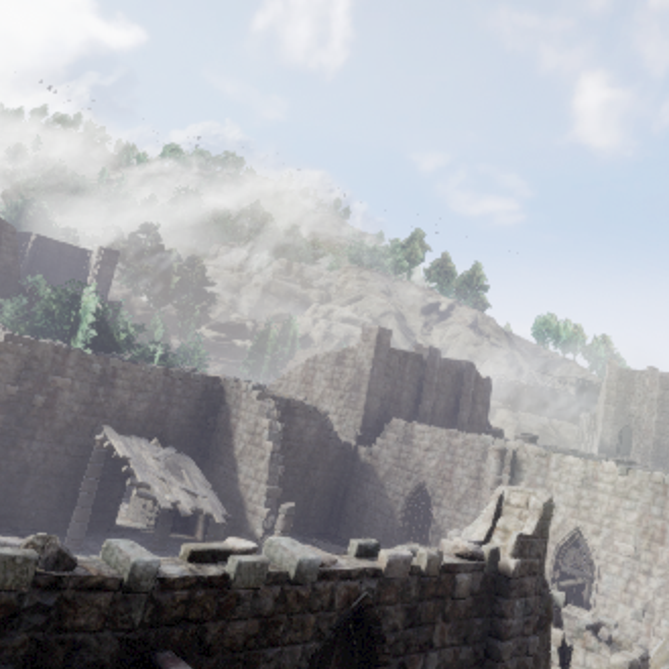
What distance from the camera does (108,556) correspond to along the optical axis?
8.16 meters

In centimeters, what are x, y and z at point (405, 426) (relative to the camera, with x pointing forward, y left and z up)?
(3535, -387, -471)

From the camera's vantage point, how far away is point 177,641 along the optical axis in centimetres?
835

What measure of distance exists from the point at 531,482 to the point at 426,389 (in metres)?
12.9

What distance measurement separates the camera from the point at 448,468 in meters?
32.9

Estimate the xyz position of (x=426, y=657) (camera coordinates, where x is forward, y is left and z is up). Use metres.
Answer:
(11.71, -1.58, -5.38)

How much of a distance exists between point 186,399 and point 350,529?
12240 mm

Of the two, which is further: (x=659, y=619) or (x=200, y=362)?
(x=200, y=362)

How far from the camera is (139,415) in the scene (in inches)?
1148

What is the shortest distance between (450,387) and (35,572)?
127 ft

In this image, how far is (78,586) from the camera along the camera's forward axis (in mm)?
7478

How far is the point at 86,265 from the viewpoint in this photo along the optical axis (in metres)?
56.6

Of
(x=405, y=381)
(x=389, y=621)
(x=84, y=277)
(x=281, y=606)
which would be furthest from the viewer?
(x=84, y=277)

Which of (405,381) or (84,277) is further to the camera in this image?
(84,277)

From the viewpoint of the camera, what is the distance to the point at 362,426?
1497 inches

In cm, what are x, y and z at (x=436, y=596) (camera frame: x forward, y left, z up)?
(1176, -178, -443)

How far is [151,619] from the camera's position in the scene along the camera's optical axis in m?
8.05

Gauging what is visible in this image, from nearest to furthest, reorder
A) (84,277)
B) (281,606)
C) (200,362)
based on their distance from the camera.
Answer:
(281,606)
(84,277)
(200,362)

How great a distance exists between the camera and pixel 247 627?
29.6 ft

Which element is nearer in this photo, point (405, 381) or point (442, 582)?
point (442, 582)

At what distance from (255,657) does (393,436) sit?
26996 mm

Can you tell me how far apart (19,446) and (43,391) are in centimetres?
214

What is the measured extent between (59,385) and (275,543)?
19607 mm
